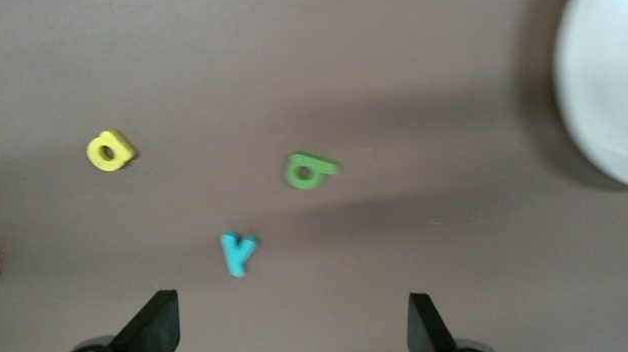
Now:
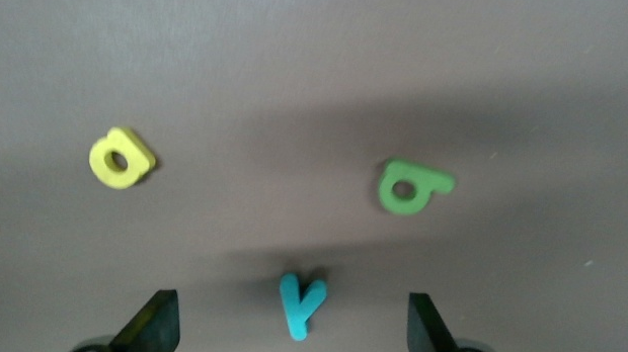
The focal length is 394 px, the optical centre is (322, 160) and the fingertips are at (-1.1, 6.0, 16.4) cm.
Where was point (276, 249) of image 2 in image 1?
[219, 213]
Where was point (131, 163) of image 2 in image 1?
[117, 154]
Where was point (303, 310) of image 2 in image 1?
[239, 255]
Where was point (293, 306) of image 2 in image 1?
[232, 252]
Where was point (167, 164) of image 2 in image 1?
[143, 154]
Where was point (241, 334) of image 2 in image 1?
[196, 273]
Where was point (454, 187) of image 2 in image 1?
[340, 171]
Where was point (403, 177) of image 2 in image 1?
[304, 165]
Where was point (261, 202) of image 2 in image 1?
[208, 181]
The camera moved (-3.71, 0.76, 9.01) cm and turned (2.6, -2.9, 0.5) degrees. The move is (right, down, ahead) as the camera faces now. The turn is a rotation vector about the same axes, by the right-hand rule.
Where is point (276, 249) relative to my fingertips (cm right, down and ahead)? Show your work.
Match in image 1: (219, 213)
Lens distortion: small
Without the rotation = (219, 213) rotated by (-2.6, 2.9, -0.5) degrees = (240, 231)
Disparity in x = 240 - 276 = -36 px
Pixels from centre = 240 - 322 = -82 px
Depth = (focal length * move right - pixels from centre * move ahead) / disparity = (394 * (-3.71) - (-82) * 9.01) / (-36) = (-1461.74 - (-738.82)) / (-36) = -722.92 / (-36) = 20.1 cm
Right of the camera = (x - centre x) * depth / focal length = (276 - 322) * 20.1 / 394 = -2.3 cm
Down from the camera = (y - centre y) * depth / focal length = (249 - 160) * 20.1 / 394 = 4.5 cm
From the fingertips = (right, down, depth) - fingertips = (-2.3, 4.5, 20.1) - (-1.1, 6.0, 16.4) = (-1.2, -1.5, 3.7) cm
Between the fingers? no
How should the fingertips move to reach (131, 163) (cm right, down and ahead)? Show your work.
Match in image 1: (117, 154)
Lens distortion: small, but there's too little parallax to triangulate reliably
Depth by eye ≈ 18.2 cm
Right of the camera = (x - centre x) * depth / focal length = (131 - 322) * 18.2 / 394 = -8.8 cm
Down from the camera = (y - centre y) * depth / focal length = (163 - 160) * 18.2 / 394 = 0.1 cm
From the fingertips = (right, down, depth) - fingertips = (-8.8, 0.1, 18.2) - (-1.1, 6.0, 16.4) = (-7.7, -5.9, 1.8) cm
Between the fingers? no
